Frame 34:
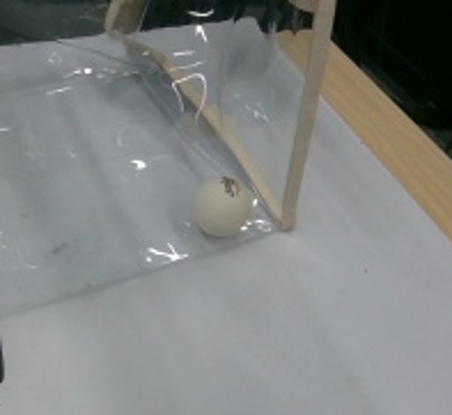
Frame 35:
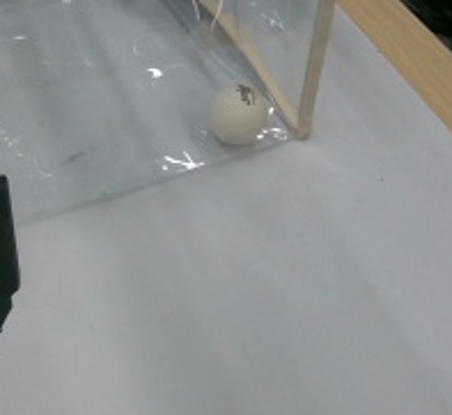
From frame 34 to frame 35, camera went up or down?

down

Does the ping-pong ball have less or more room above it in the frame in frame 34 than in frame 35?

more

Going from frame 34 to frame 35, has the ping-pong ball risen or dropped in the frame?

risen

